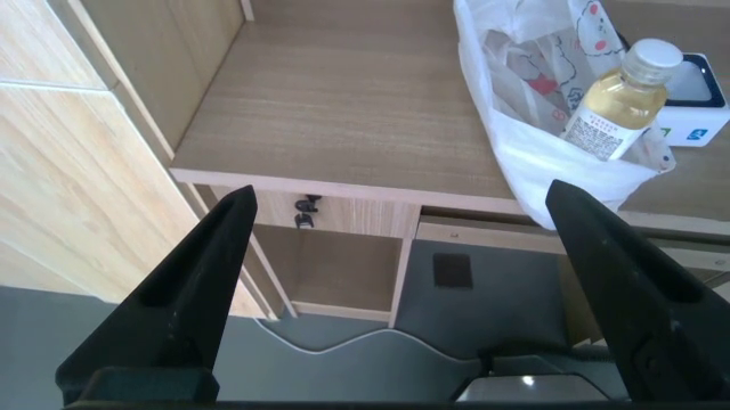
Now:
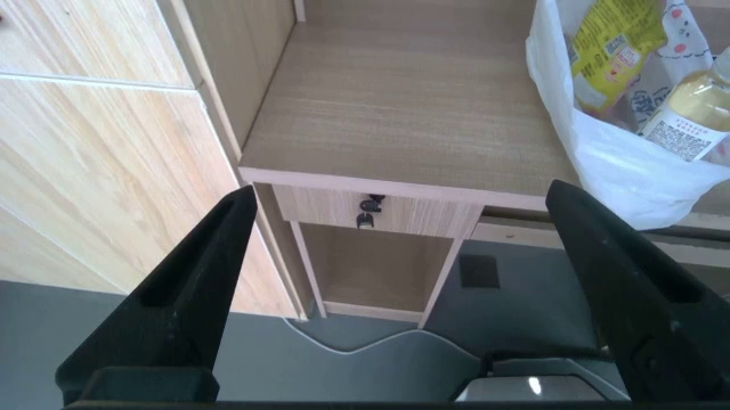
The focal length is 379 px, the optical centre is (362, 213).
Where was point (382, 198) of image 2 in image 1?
[318, 199]
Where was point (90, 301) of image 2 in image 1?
[60, 302]
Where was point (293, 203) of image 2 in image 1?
hidden
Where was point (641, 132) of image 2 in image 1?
[565, 128]
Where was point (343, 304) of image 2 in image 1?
[312, 304]
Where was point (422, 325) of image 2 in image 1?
[392, 324]
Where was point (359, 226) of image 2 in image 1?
[300, 226]
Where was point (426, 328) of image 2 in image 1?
[396, 328]
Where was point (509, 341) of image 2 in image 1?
[479, 340]
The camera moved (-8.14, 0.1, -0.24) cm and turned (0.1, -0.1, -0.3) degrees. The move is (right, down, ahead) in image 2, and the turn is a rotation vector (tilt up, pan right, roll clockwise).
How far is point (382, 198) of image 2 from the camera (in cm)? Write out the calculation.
Same point in image 1: (318, 199)
Lens distortion: small
Corrected for the turn = (318, 199) rotated by (-0.1, 0.1, 0.3) degrees = (319, 199)
Disparity in x = 319 - 382 = -63 px
Pixels from centre = 319 - 362 = -43 px
Depth = (focal length * move right - pixels from centre * move ahead) / disparity = (379 * (-8.14) - (-43) * (-0.24)) / (-63) = (-3085.06 - 10.32) / (-63) = -3095.38 / (-63) = 49.1 cm
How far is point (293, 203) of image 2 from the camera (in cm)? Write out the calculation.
Same point in image 1: hidden, so can't triangulate
Estimated depth ~ 53.7 cm
